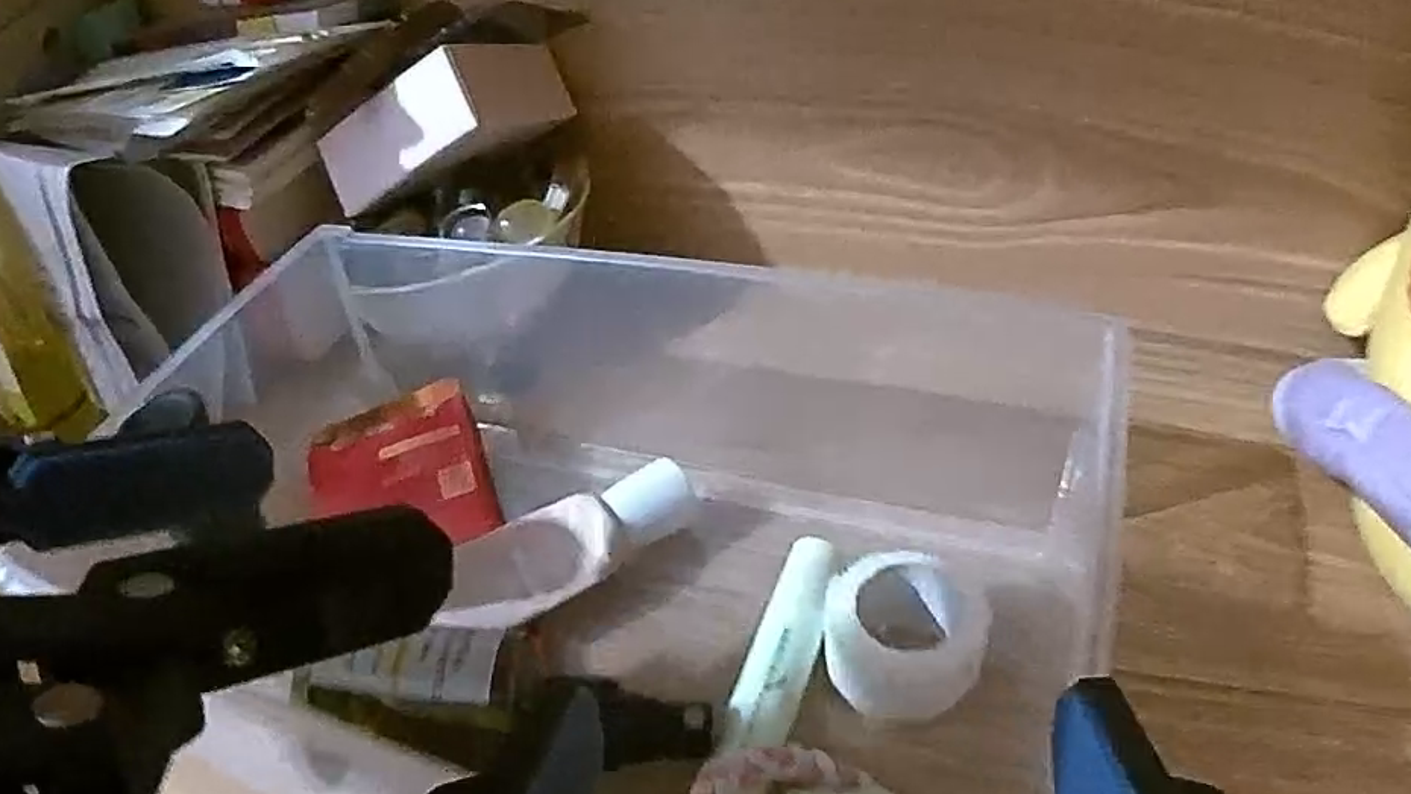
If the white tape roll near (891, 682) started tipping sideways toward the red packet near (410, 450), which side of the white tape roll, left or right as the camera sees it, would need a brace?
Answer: left
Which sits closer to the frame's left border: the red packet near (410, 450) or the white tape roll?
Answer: the red packet
